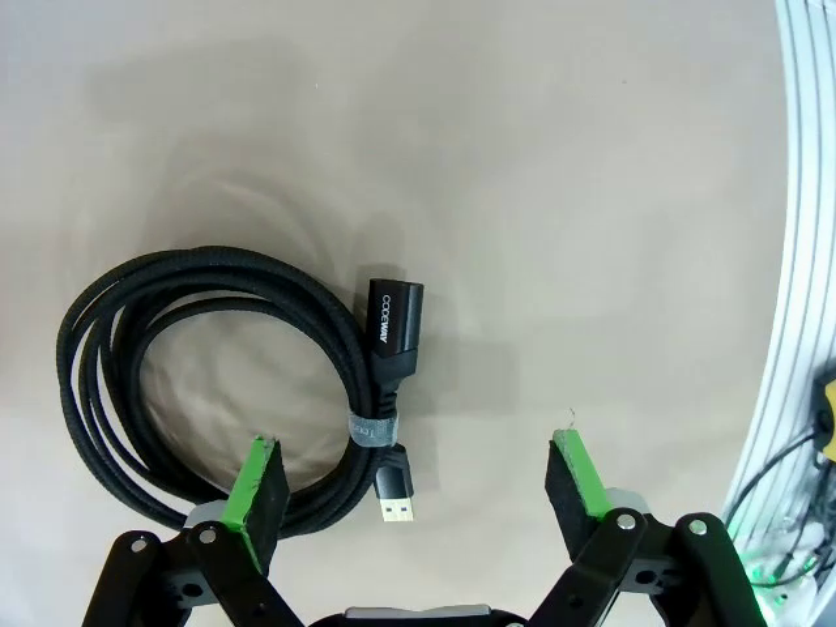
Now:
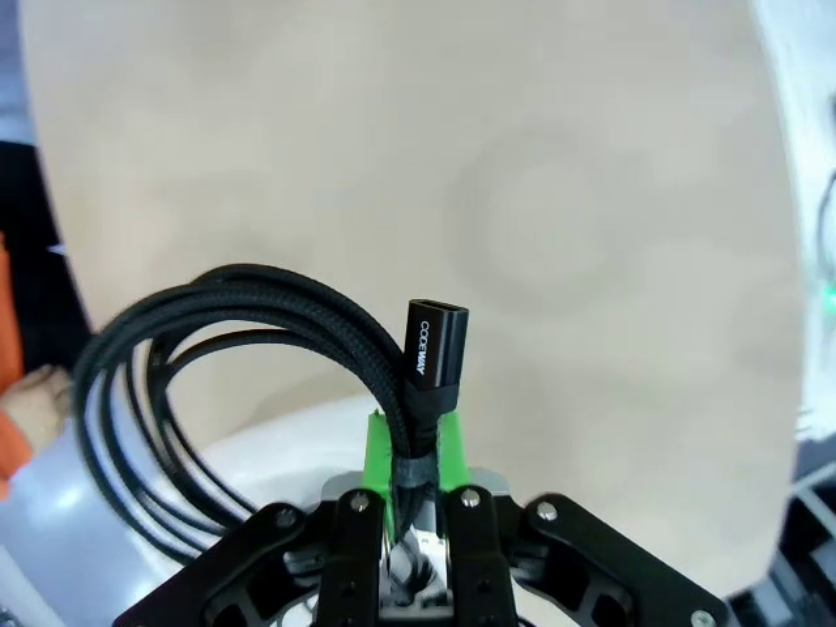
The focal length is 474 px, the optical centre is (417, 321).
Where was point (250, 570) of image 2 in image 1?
on the gripper
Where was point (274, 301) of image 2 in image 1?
moved
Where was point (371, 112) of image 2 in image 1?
[126, 511]
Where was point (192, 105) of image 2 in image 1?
out of view
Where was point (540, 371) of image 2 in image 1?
out of view
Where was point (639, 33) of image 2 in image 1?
[526, 482]
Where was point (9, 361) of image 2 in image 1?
out of view
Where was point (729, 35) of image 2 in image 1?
[682, 468]
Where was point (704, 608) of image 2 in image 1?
on the gripper
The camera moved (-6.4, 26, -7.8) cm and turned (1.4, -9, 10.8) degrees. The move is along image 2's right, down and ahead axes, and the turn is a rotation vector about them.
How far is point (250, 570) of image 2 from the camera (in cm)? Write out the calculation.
Same point in image 1: it moves with the camera, so can't triangulate
Depth by eye ≈ 8.5 cm
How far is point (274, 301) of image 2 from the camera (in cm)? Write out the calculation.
Same point in image 1: it moved, so can't triangulate
Depth by eye ≈ 12.9 cm
